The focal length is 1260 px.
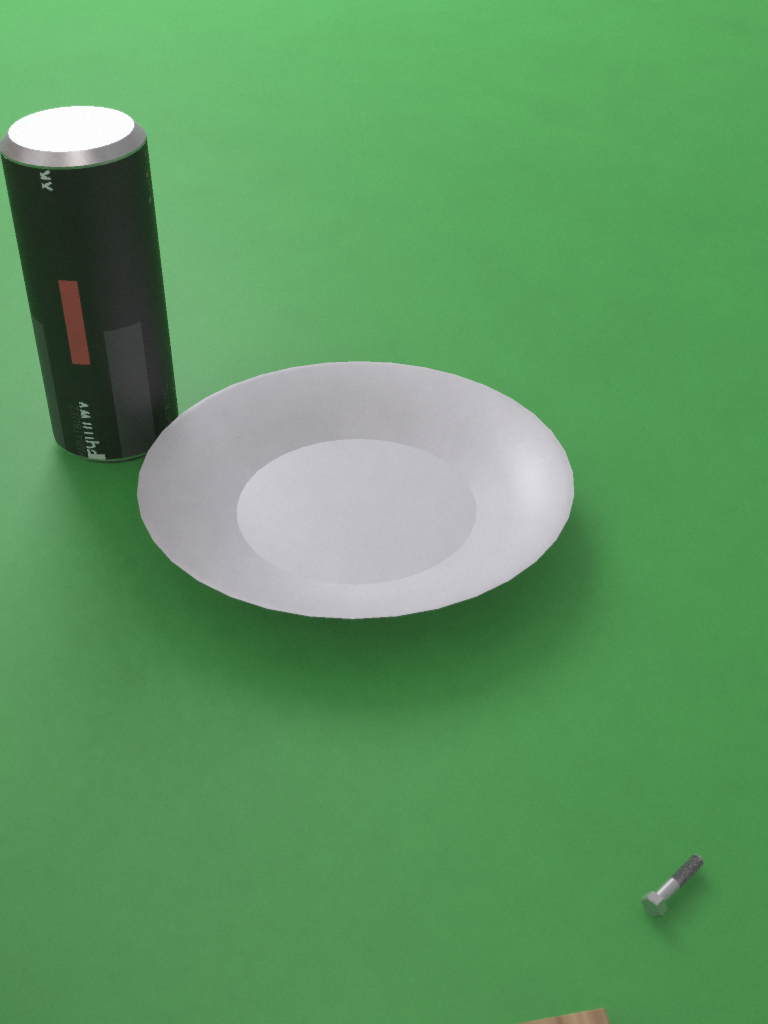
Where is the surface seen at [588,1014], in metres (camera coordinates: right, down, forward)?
(0.047, 0.116, 0.292)

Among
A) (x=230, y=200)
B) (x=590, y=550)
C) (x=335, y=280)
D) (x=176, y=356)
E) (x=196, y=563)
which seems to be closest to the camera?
(x=196, y=563)

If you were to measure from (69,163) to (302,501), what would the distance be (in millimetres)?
152

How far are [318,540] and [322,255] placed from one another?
250 millimetres

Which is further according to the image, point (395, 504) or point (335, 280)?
point (335, 280)

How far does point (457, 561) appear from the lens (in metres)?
0.464

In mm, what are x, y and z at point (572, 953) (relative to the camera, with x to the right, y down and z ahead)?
(51, 120, 343)

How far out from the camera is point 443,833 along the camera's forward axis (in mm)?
375

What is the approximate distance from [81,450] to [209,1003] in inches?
10.03

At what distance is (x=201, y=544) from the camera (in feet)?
1.512

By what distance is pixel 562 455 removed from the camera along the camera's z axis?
0.495 m

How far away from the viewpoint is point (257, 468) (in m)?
0.515

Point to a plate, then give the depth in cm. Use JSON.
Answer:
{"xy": [355, 489], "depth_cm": 50.4}

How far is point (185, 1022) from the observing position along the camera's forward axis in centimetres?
32.6

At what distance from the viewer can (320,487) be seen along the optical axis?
0.505m

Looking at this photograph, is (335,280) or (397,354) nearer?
(397,354)

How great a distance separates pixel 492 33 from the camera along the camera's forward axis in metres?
0.988

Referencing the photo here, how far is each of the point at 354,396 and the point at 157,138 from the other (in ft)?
1.169
